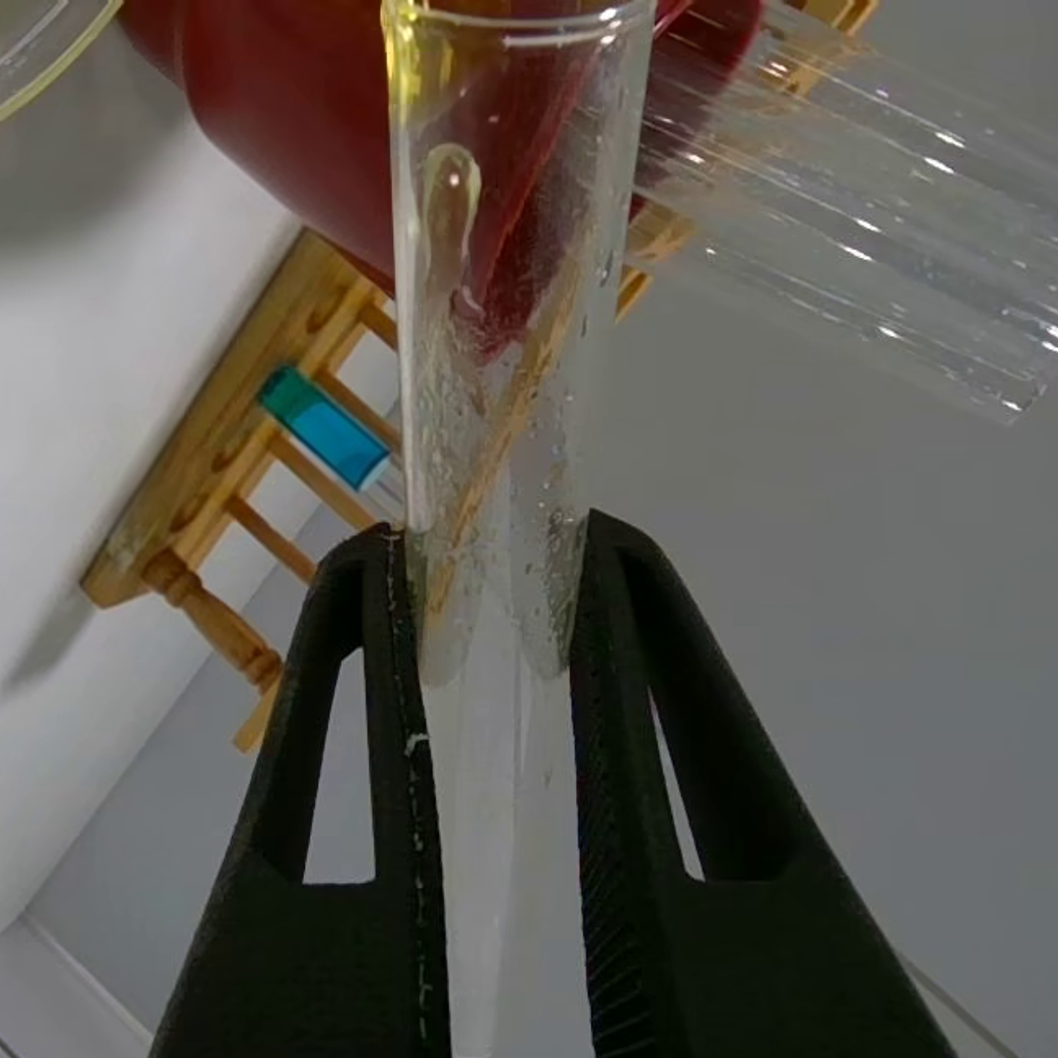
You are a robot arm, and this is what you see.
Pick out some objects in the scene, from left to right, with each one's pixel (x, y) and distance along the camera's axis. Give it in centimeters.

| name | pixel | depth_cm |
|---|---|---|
| red cup | [293, 92] | 16.3 |
| wooden rack | [315, 309] | 33.3 |

